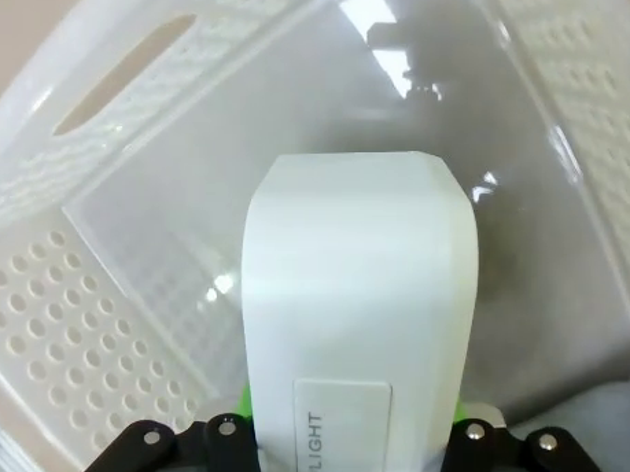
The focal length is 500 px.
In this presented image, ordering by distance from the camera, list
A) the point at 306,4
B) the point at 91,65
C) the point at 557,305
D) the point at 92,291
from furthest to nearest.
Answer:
the point at 92,291 → the point at 557,305 → the point at 306,4 → the point at 91,65

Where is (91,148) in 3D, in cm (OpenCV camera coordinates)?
(-8.3, -3.2, 16.9)

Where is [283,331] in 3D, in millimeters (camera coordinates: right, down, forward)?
(-6, 19, 96)

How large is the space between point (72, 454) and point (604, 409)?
0.21 m

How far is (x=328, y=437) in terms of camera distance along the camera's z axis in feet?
0.34

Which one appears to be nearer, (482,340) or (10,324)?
(10,324)

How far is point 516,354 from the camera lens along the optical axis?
194 millimetres

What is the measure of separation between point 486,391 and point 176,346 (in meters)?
0.14

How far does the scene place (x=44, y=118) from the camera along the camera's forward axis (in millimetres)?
115

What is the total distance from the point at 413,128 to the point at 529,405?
13.5cm

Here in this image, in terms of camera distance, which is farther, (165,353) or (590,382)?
(165,353)

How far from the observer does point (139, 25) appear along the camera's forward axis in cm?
10.3

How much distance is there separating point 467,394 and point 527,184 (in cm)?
9.7

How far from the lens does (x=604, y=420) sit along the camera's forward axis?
0.539 ft

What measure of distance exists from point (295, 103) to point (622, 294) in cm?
14.8

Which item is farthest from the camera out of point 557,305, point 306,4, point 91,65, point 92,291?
point 92,291

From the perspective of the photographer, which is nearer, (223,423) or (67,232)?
(223,423)

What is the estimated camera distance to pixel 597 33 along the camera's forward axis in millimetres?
88

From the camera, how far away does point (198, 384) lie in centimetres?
22.7

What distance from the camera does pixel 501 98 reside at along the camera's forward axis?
157 mm

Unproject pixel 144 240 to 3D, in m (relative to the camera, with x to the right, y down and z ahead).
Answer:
(-0.073, 0.002, 0.205)

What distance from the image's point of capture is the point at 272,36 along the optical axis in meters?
0.16

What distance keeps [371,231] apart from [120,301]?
158 millimetres
